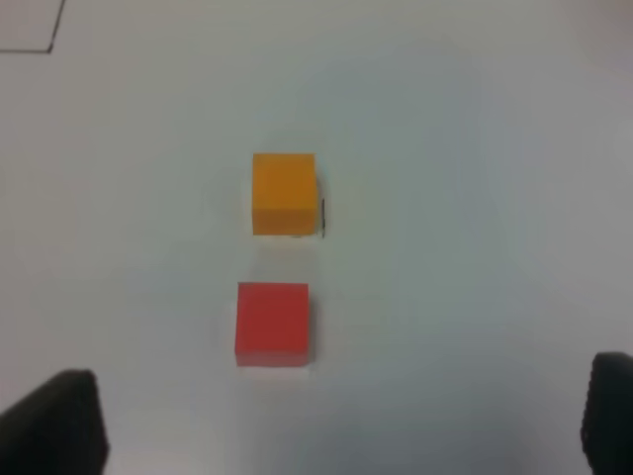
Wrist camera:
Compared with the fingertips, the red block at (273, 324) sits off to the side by 27 mm to the left.
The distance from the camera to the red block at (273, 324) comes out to 329 mm.
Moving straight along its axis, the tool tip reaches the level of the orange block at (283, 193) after 248 mm.
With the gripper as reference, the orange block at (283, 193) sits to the left.
